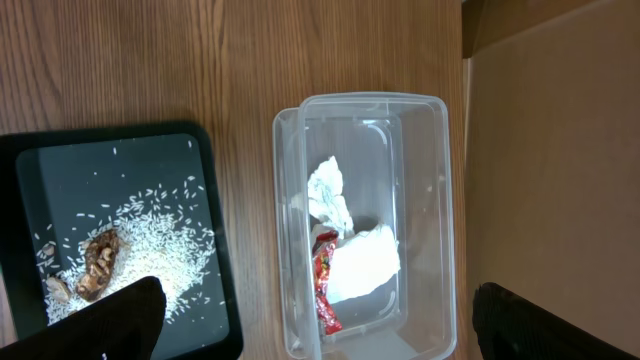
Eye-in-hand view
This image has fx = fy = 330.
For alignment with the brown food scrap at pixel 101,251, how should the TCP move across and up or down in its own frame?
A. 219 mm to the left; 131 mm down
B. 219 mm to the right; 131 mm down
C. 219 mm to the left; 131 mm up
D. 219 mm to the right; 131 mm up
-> A.
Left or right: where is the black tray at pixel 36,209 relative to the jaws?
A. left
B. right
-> A.
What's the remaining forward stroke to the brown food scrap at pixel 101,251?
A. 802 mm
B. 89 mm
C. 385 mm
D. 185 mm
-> D.
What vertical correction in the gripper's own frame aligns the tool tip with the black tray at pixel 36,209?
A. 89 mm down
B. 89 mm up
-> A.
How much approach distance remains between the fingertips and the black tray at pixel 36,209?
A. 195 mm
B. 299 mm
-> A.
